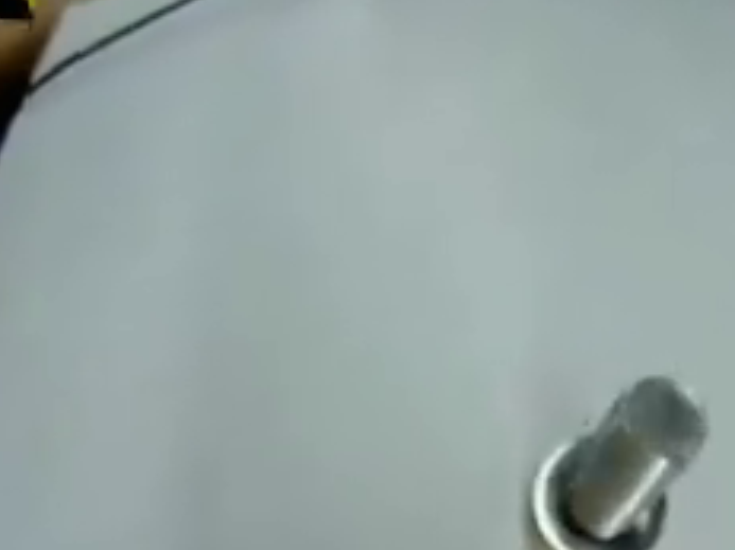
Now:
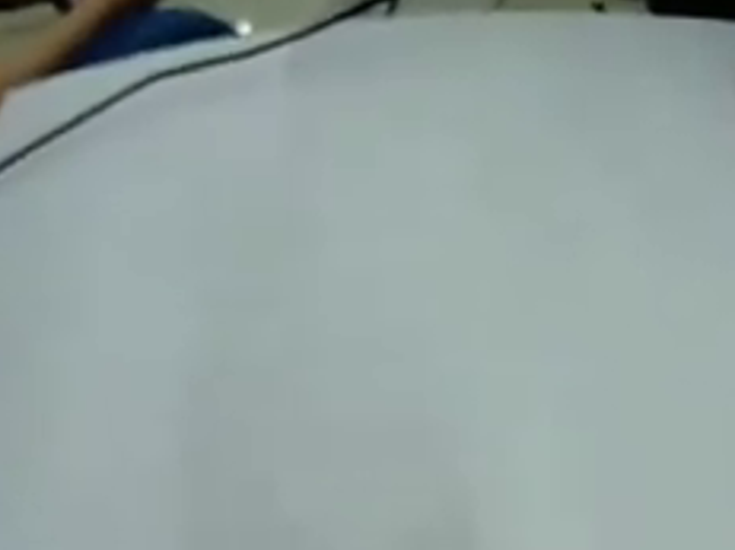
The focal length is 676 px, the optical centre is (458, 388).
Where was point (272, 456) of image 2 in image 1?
[366, 305]
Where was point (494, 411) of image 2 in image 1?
[590, 264]
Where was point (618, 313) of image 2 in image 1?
[698, 184]
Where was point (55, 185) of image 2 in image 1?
[121, 80]
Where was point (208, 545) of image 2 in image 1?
[299, 393]
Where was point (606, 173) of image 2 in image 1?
[672, 69]
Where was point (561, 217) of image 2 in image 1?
[635, 103]
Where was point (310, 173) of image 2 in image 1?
[387, 61]
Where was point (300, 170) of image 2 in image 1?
[377, 59]
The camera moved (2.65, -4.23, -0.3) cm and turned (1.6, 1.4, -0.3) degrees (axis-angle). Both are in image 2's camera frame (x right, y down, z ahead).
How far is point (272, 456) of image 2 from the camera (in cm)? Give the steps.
In image 1: (366, 305)
Lens distortion: small
With the camera's turn undone = (366, 305) rotated by (-1.6, -1.4, 0.3) degrees = (350, 323)
Shift in y = 323 - 456 = -133 px
Pixels from centre = 323 - 388 = -65 px
Depth = (focal length * move down - pixels from centre * move ahead) / shift = (676 * (-4.23) - (-65) * (-0.3)) / (-133) = (-2859.48 - 19.5) / (-133) = -2878.98 / (-133) = 21.6 cm
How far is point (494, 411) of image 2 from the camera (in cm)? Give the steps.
In image 1: (590, 264)
Lens distortion: small
With the camera's turn undone = (590, 264) rotated by (-1.6, -1.4, 0.3) degrees = (573, 285)
Shift in y = 285 - 411 = -126 px
Pixels from centre = 285 - 388 = -103 px
Depth = (focal length * move down - pixels from centre * move ahead) / shift = (676 * (-4.23) - (-103) * (-0.3)) / (-126) = (-2859.48 - 30.9) / (-126) = -2890.38 / (-126) = 22.9 cm
